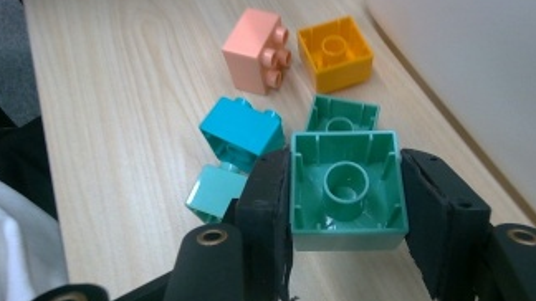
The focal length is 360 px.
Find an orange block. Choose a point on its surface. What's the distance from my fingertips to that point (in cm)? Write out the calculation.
Where the fingertips would meet: at (342, 174), depth ≈ 11.2 cm
Orange block: at (257, 55), depth ≈ 17.5 cm
Ahead = object depth − fingertip depth = 17.5 − 11.2 = 6.3 cm
Right of the fingertips ≈ -3.6 cm
Down from the fingertips ≈ -5.4 cm
Distance = √(ahead² + right² + down²) = √(6.3² + (-3.6)² + (-5.4)²) = 9.0 cm
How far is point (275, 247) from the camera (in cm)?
7.5
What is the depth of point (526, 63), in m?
0.124
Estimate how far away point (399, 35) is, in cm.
19.2
